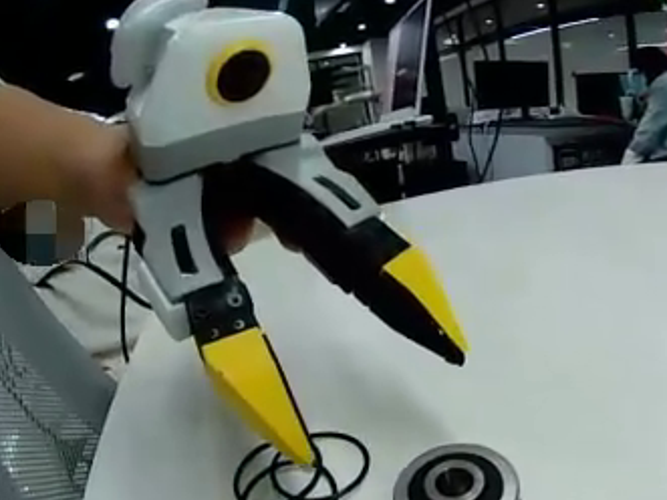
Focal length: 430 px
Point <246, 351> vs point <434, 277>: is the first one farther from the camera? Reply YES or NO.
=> NO
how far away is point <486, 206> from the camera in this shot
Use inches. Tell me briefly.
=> I'd say 20.1 in.
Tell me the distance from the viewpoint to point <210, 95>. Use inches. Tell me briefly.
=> Close to 6.2 in.
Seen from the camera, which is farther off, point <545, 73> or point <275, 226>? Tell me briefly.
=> I'd go with point <545, 73>.
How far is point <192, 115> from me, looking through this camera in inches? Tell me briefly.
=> Roughly 6.2 in.
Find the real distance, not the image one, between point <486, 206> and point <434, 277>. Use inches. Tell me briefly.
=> Approximately 14.9 in.
